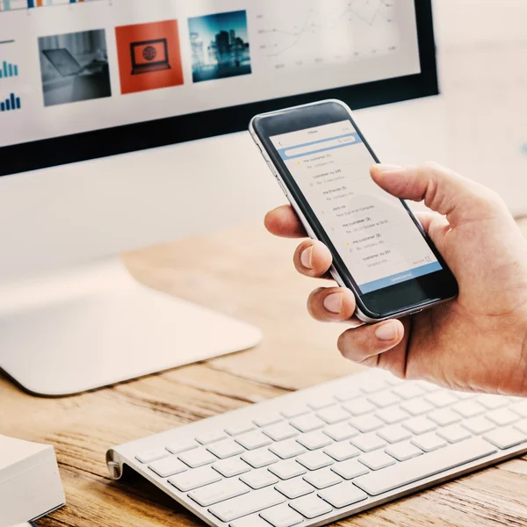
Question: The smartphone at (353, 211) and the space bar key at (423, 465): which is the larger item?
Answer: smartphone

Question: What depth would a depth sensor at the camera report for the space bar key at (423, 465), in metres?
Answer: 0.746

